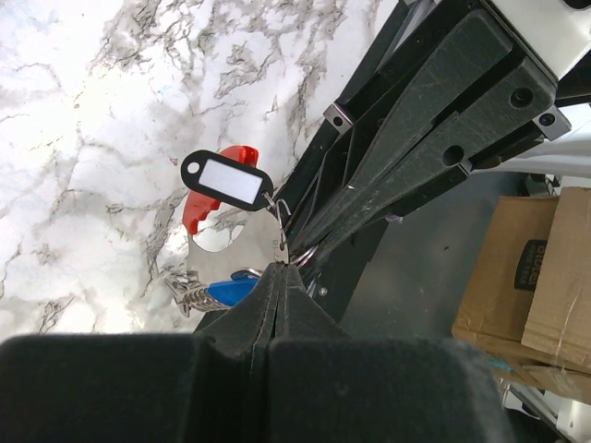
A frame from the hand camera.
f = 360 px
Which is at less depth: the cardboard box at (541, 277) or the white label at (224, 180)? white label
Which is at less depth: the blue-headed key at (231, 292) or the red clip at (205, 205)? blue-headed key
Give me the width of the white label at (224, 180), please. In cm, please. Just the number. 1.4
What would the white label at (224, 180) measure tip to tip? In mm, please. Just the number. 31
